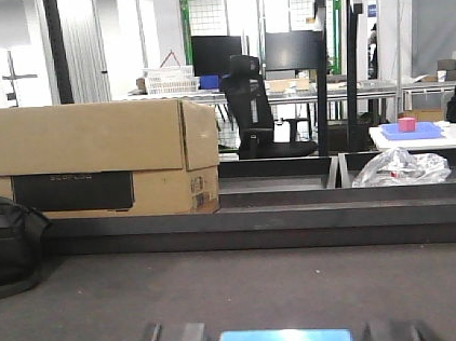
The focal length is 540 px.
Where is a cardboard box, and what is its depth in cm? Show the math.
Location: (123, 158)
Opposite edges: (81, 104), (86, 216)
Size in pixels = √((86 − 81)² + (216 − 104)²) = 112 px
Actual size ≈ 21.0 cm
Depth = focal length × actual size ÷ size in pixels = 540 × 21.0 ÷ 112 = 101.2 cm
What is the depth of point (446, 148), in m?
1.846
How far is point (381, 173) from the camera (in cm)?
164.9
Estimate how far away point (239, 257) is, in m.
0.973
